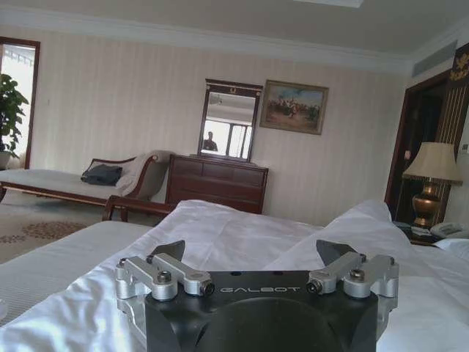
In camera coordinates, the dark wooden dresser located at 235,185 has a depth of 3356 millimetres.
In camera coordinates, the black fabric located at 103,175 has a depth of 3351 millimetres.
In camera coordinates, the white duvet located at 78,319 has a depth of 552 millimetres.
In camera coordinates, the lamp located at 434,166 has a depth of 2316 millimetres.
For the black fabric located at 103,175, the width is 256 millimetres.
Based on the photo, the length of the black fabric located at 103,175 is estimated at 441 millimetres.
